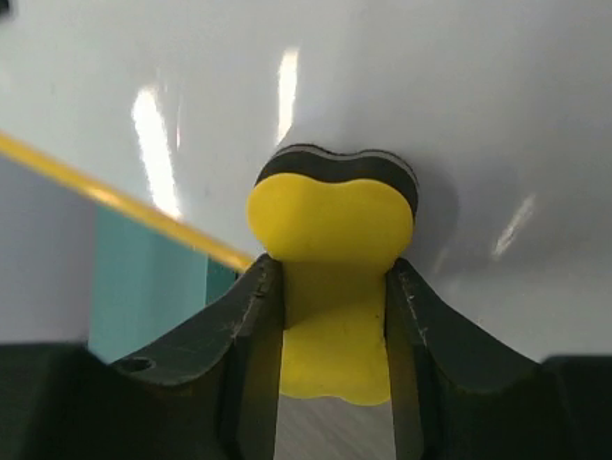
point (179,181) vs the eraser seen at (332,227) depth delta:
2.4 cm.
point (273,14) vs point (219,353) depth delta:
4.1 cm.
point (590,230) vs the whiteboard seen at (527,39) depth delta:
2.4 cm.
